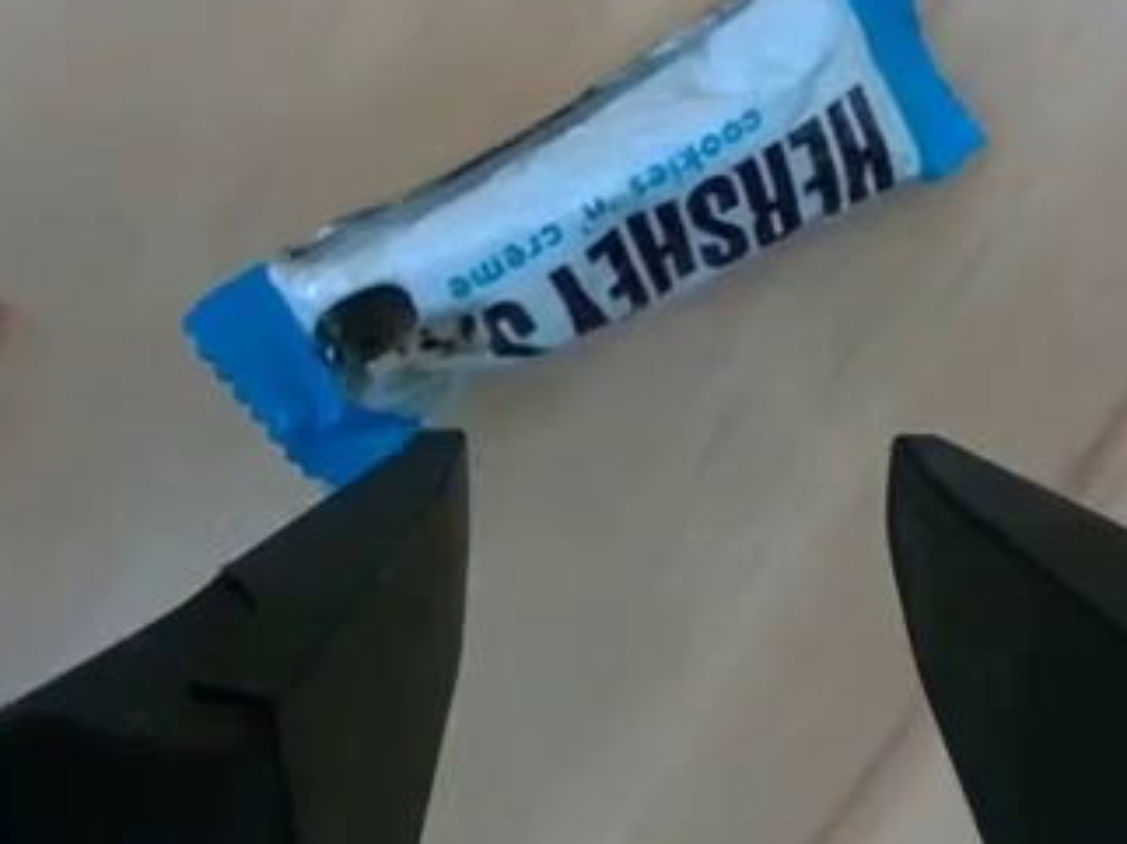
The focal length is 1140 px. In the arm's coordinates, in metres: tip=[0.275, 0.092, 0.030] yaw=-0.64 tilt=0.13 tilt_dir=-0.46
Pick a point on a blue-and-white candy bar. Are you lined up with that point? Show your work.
Blue-and-white candy bar: at (589, 243)
Going straight down, the gripper lands at: (620, 335)
Gap right in the picture ≈ -0.007 m
Gap up in the picture ≈ 0.019 m
Picture right, in the arm's axes = (cos(yaw), sin(yaw)) = (cos(-0.64), sin(-0.64)) = (0.802, -0.597)
Picture up, in the arm's axes = (-sin(yaw), cos(yaw)) = (0.597, 0.802)
Move = gap right × picture right + gap up × picture up = -0.007 × (0.802, -0.597) + 0.019 × (0.597, 0.802) = (0.006, 0.019) m
New position = tip + move = (0.275, 0.092) + (0.006, 0.019) = (0.281, 0.111) m
Length of the move = √(0.006² + 0.019²) = 0.01992 m
Lined up (within 0.02 m)? 0.01992 < 0.02, so yes
